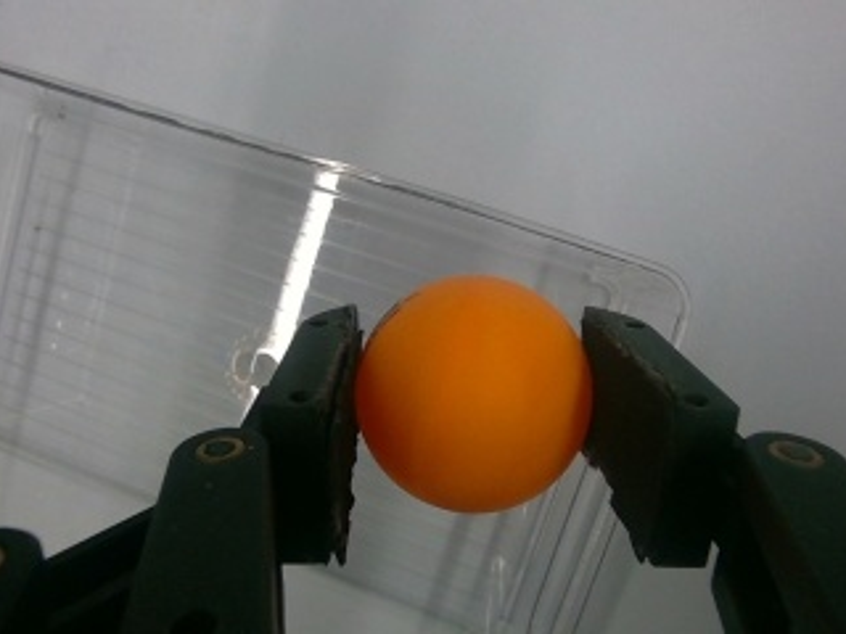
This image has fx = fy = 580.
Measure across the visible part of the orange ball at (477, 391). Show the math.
Real size ≈ 3.5 cm
Edges: (392, 476), (557, 312)
Apparent size = sqrt((557 - 392)^2 + (476 - 312)^2) = 233 px
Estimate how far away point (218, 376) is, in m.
0.24
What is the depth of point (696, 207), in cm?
20.5
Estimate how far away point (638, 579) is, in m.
0.22
